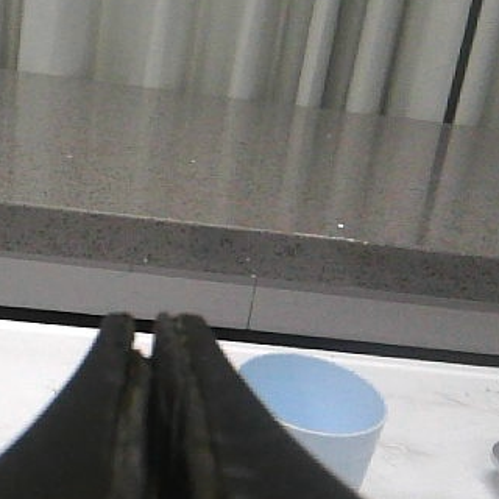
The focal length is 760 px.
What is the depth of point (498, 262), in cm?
59.0
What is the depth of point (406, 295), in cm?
60.0
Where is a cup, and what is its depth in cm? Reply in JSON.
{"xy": [332, 412], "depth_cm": 41.8}
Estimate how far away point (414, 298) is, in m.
0.602
